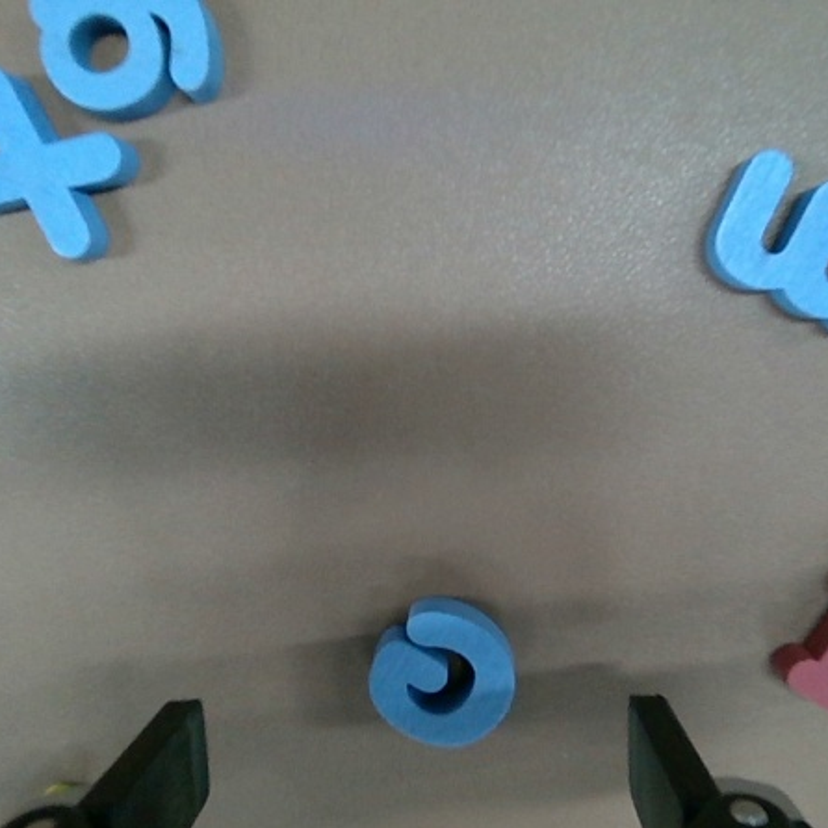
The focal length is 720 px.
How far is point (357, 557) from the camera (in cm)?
16.2
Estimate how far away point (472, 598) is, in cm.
16.3
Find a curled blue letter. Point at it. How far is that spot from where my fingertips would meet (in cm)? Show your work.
Where the fingertips would meet: at (419, 710), depth ≈ 16.4 cm
Curled blue letter: at (439, 704), depth ≈ 16.4 cm
Forward = object depth - fingertip depth = 16.4 - 16.4 = 0.0 cm
Right of the fingertips ≈ 0.5 cm
Down from the fingertips ≈ -0.1 cm
Straight-line distance = sqrt(forward^2 + right^2 + down^2) = sqrt(0.0^2 + 0.5^2 + (-0.1)^2) = 0.5 cm
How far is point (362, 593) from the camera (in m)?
0.164
